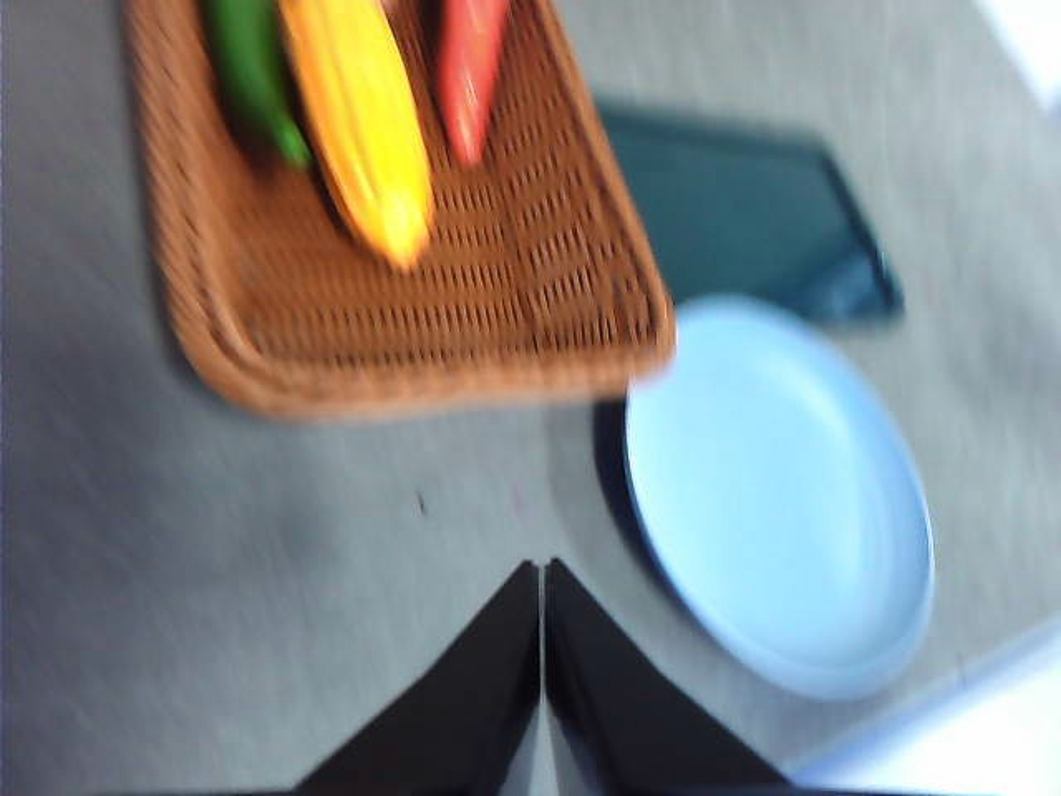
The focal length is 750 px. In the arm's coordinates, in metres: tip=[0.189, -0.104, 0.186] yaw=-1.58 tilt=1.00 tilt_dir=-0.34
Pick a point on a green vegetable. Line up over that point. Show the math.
Green vegetable: pixel (254, 75)
Going straight down, the gripper lands at: (315, 732)
Error right in the picture ≈ -0.073 m
Error up in the picture ≈ 0.236 m
Picture right, in the arm's axes = (cos(yaw), sin(yaw)) = (cos(-1.58), sin(-1.58)) = (-0.009, -1.000)
Picture up, in the arm's axes = (-sin(yaw), cos(yaw)) = (1.000, -0.009)
Move = error right × picture right + error up × picture up = -0.073 × (-0.009, -1.000) + 0.236 × (1.000, -0.009) = (0.237, 0.071) m
New position = tip + move = (0.189, -0.104) + (0.237, 0.071) = (0.426, -0.033) m
Length of the move = √(0.237² + 0.071²) = 0.247 m
Lined up before moving (within 0.02 m)? 0.247 ≥ 0.02, so no
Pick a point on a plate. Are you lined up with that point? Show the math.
Plate: pixel (780, 499)
Going straight down, the gripper lands at: (315, 732)
Error right in the picture ≈ 0.229 m
Error up in the picture ≈ 0.129 m
Picture right, in the arm's axes = (cos(yaw), sin(yaw)) = (cos(-1.58), sin(-1.58)) = (-0.009, -1.000)
Picture up, in the arm's axes = (-sin(yaw), cos(yaw)) = (1.000, -0.009)
Move = error right × picture right + error up × picture up = 0.229 × (-0.009, -1.000) + 0.129 × (1.000, -0.009) = (0.127, -0.230) m
New position = tip + move = (0.189, -0.104) + (0.127, -0.230) = (0.316, -0.334) m
Length of the move = √(0.127² + (-0.230)²) = 0.263 m
Lined up (within 0.02 m)? 0.263 ≥ 0.02, so no
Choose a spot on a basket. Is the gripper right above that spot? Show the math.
Basket: pixel (416, 282)
Going straight down, the gripper lands at: (315, 732)
Error right in the picture ≈ 0.011 m
Error up in the picture ≈ 0.182 m
Picture right, in the arm's axes = (cos(yaw), sin(yaw)) = (cos(-1.58), sin(-1.58)) = (-0.009, -1.000)
Picture up, in the arm's axes = (-sin(yaw), cos(yaw)) = (1.000, -0.009)
Move = error right × picture right + error up × picture up = 0.011 × (-0.009, -1.000) + 0.182 × (1.000, -0.009) = (0.182, -0.013) m
New position = tip + move = (0.189, -0.104) + (0.182, -0.013) = (0.371, -0.117) m
Length of the move = √(0.182² + (-0.013)²) = 0.182 m
Lined up (within 0.02 m)? 0.182 ≥ 0.02, so no
